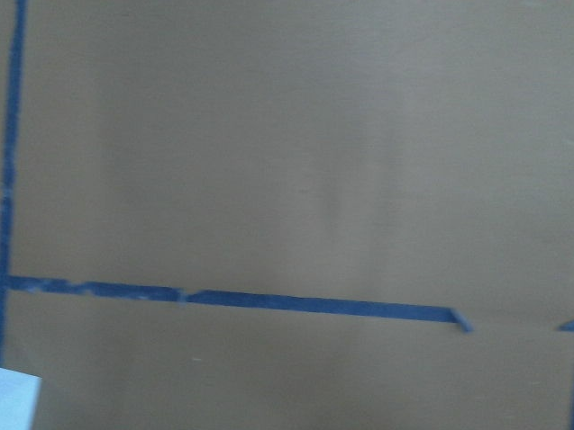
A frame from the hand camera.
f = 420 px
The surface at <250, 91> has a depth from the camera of 28.7 centimeters.
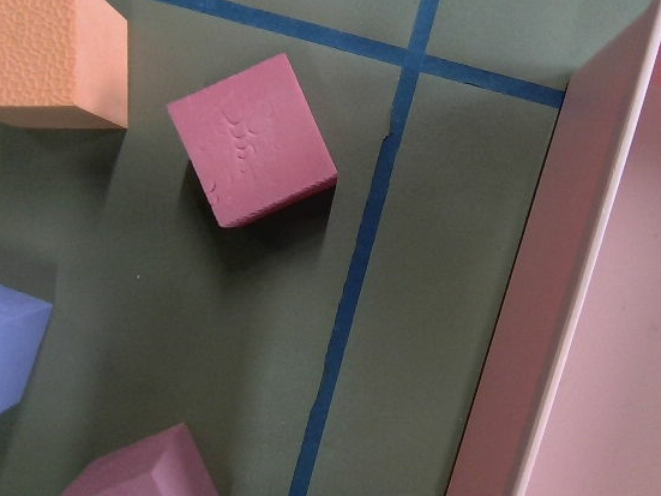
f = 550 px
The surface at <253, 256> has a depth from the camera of 30.1 centimeters.
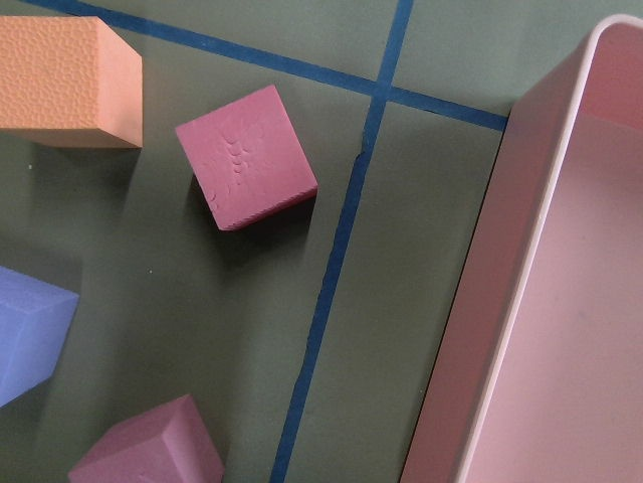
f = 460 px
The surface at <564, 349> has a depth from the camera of 30.9 centimeters.
